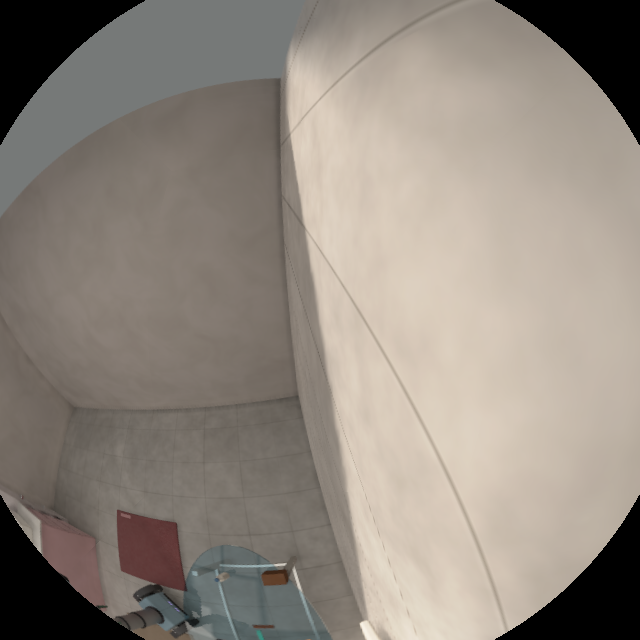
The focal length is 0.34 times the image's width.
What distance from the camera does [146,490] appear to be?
130.1cm

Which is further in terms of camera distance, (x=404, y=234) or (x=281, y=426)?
(x=281, y=426)

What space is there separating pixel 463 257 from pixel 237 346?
186.9 cm

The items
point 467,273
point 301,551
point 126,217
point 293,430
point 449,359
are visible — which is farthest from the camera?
point 293,430

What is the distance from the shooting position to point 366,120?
0.483ft

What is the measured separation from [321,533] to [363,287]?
2178 millimetres

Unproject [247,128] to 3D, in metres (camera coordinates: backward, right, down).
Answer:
(-0.820, -0.391, -1.033)

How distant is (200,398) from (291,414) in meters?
1.060

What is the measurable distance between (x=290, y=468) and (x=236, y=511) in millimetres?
716

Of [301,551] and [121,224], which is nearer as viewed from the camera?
[121,224]

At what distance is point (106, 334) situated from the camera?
1311 millimetres

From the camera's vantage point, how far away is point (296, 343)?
1.426 metres

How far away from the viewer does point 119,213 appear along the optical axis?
850mm

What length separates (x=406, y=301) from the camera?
163 mm

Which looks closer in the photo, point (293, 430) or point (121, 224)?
point (121, 224)

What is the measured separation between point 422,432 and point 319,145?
0.435 meters

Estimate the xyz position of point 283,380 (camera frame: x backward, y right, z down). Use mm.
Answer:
(-2217, -382, 633)

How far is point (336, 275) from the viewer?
13.29 inches

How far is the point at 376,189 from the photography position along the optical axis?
17.1 cm

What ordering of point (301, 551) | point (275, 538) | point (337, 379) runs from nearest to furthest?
point (337, 379) → point (301, 551) → point (275, 538)

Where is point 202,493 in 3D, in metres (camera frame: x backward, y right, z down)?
(-1.460, -1.156, 1.706)

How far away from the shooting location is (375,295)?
0.216 metres

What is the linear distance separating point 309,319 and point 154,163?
1274 mm
